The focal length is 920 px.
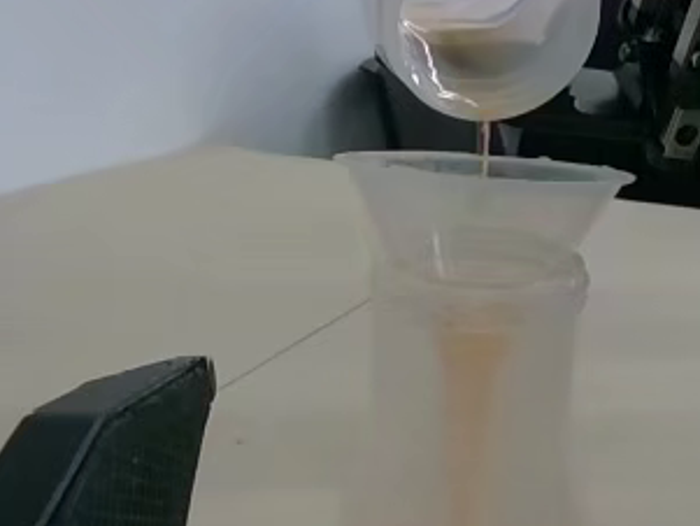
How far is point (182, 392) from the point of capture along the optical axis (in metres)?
0.092

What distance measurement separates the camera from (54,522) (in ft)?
0.218

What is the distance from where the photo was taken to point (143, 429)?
0.082 m

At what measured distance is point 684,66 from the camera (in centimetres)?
20.5
